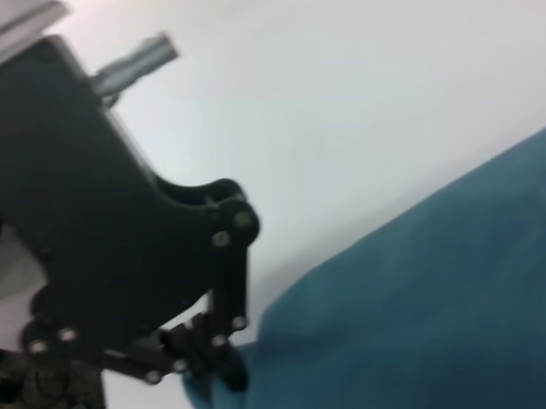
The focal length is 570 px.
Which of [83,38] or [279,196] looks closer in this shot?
[279,196]

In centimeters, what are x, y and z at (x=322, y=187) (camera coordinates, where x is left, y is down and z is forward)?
(-2.6, -0.9, 30.4)

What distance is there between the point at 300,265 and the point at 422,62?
12.7 cm

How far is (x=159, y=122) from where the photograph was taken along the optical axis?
0.357 m

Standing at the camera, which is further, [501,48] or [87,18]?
[87,18]

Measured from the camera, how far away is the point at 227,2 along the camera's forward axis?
0.373 meters

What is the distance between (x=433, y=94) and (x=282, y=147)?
85 millimetres

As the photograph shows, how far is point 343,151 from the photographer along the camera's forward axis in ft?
1.008

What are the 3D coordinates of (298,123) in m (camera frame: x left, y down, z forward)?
(-0.014, -0.046, 0.323)

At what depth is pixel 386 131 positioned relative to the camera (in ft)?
0.993

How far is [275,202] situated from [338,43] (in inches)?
4.00

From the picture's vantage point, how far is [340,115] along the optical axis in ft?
1.035

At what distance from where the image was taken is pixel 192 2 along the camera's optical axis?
1.259 feet

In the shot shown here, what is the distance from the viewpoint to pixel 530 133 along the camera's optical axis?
0.903 ft

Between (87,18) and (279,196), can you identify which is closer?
(279,196)

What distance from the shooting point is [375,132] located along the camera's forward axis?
30.5 centimetres

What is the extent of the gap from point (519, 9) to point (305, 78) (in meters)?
0.116
